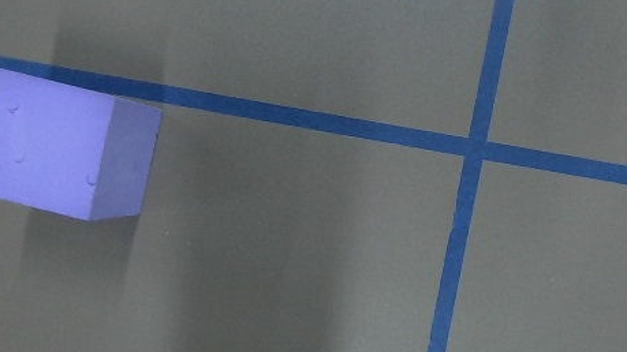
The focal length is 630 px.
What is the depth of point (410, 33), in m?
0.344
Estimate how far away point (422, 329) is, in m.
0.348
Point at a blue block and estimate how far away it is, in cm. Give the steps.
Location: (63, 149)
Edge pixels: (50, 210), (79, 89)
Apparent size = √((79 - 50)² + (210 - 89)²) = 124 px
Real size ≈ 5.9 cm
Distance = focal length · real size / apparent size = 630 · 5.9 / 124 = 30.0 cm
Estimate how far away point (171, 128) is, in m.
0.353
